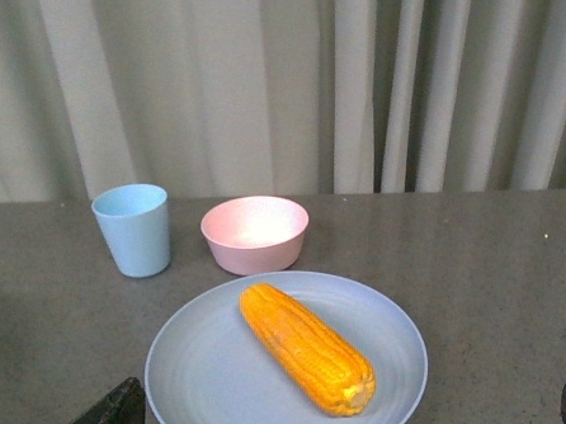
[request] How far into the scene is the plate at pixel (221, 396), counting from the camera in mm?
[reply] About 400 millimetres
[request] Give me the width of the corn at pixel (336, 377), please. I need it in mm.
[reply] About 48 millimetres
[request] Can you tell how far the corn at pixel (336, 377) is from the camera in mm?
[reply] About 363 millimetres
